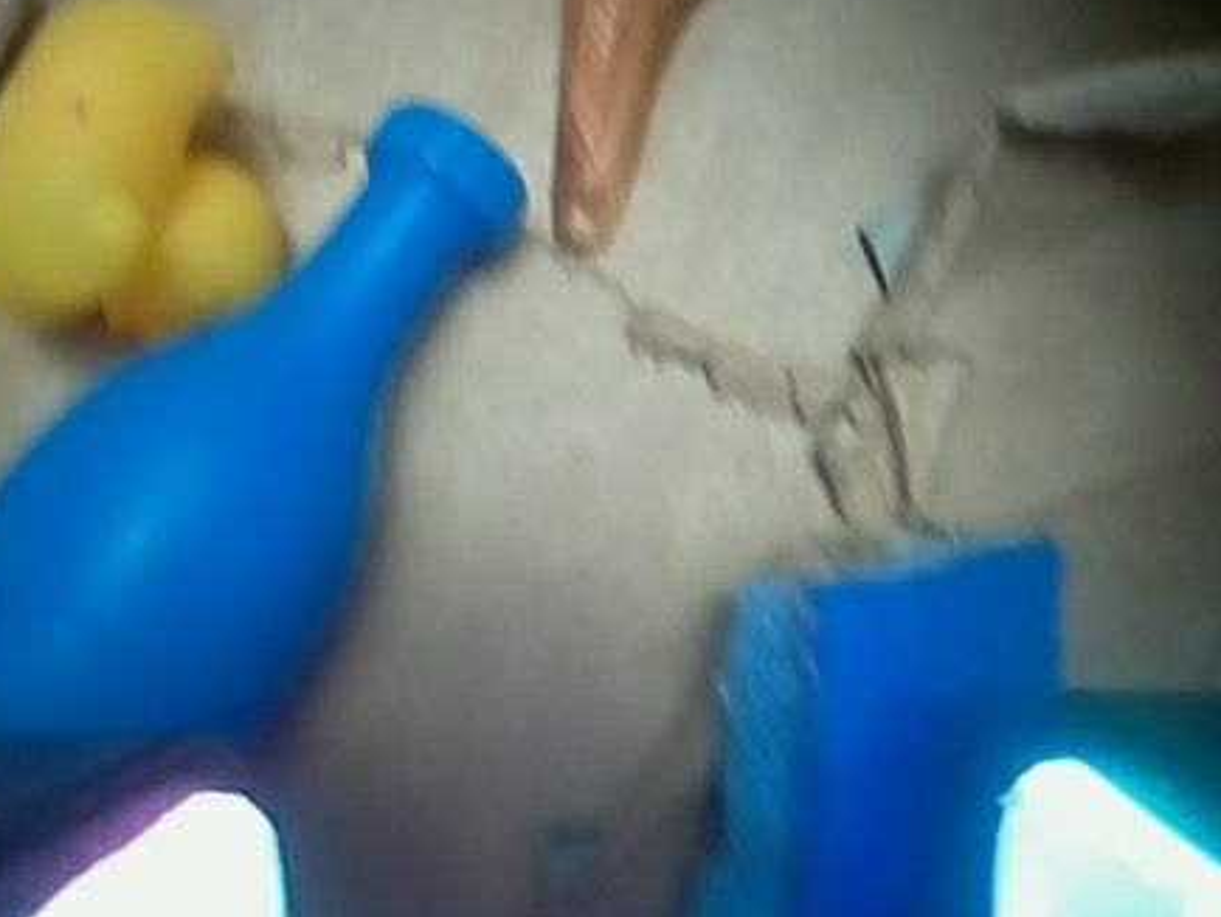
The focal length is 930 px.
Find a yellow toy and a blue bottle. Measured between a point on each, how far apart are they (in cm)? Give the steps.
Yellow toy: pixel (85, 209), depth ≈ 7.7 cm
Blue bottle: pixel (147, 583), depth ≈ 7.7 cm
Offset across the image ≈ 3.2 cm
Depth offset = 7.7 − 7.7 = 0.0 cm
Distance = √(offset across the image² + depth offset²) = √(3.2² + 0.0²) = 3.2 cm
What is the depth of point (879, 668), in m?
0.08
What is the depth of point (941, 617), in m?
0.08
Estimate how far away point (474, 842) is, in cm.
10.3
